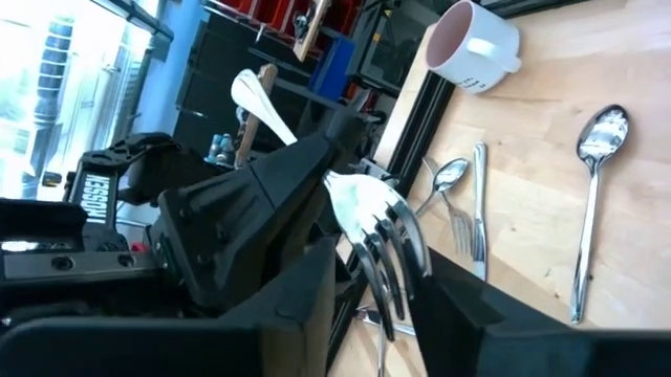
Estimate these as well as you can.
Prompt: Along the image's horizontal, which way should someone push the knife seen at (480, 148) to move it toward the spoon seen at (606, 127), right or left?
Response: right

Prompt: In the image, which direction should the knife seen at (480, 148) be nudged to increase its distance from the spoon seen at (606, 127), left or right?
Response: left

